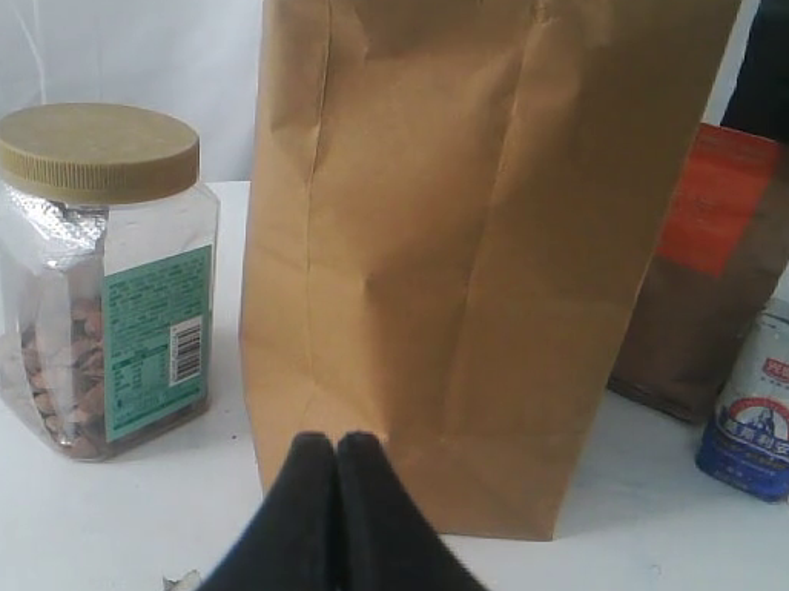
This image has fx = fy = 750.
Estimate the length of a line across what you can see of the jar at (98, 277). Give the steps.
Real size ≈ 18.2 cm
Opposite edges: (98, 105), (98, 459)
Size in pixels = 459 - 105 = 354 px
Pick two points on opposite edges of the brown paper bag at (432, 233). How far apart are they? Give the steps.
Real size ≈ 16.5 cm
Opposite edges: (250, 219), (651, 250)
Size in pixels = √((651 - 250)² + (250 - 219)²) = 402 px
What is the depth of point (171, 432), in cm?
42.2
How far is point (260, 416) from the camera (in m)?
0.381
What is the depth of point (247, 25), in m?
0.796
